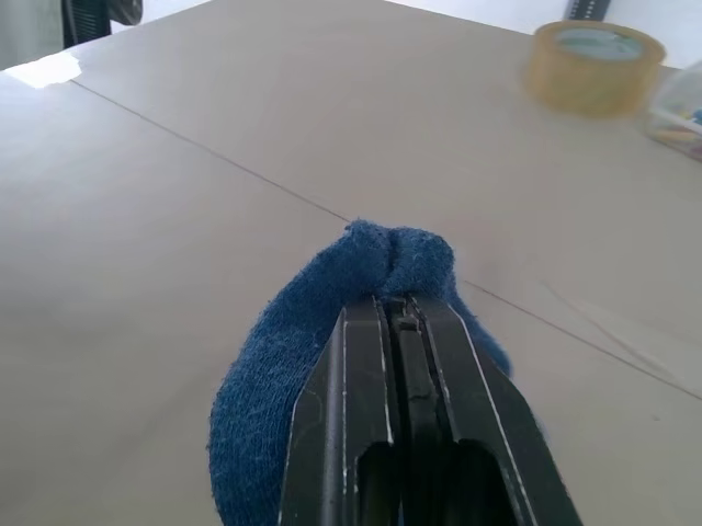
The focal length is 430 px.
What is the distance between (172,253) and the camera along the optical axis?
0.896 feet

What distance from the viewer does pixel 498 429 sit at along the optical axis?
58mm

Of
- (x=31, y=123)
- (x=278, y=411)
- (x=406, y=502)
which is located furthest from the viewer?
(x=31, y=123)

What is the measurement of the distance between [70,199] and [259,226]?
14.6cm

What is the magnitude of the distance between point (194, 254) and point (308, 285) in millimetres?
193

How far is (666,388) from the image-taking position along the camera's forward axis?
0.208 m

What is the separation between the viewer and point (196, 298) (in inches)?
9.72

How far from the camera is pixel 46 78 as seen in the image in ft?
1.501

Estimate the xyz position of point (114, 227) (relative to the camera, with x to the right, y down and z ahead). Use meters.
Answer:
(-0.156, -0.024, 0.290)

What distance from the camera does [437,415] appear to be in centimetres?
6.1

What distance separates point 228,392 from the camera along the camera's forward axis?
0.304 feet

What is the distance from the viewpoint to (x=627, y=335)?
229 millimetres

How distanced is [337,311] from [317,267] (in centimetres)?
1.1

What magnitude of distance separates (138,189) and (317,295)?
27.3 centimetres

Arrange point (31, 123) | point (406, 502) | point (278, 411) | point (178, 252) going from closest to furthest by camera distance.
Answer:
point (406, 502) < point (278, 411) < point (178, 252) < point (31, 123)

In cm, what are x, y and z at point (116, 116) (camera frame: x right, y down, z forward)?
(-21.2, -13.6, 39.8)

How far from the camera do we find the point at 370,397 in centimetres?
6.1

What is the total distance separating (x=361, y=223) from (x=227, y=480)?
6.3cm

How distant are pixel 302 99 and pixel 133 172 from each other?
0.171 metres

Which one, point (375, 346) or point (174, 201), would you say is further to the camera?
point (174, 201)

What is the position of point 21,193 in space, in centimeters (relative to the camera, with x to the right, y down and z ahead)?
(-24.1, -5.2, 31.8)

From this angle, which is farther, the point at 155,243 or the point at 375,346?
the point at 155,243

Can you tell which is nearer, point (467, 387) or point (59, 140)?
point (467, 387)
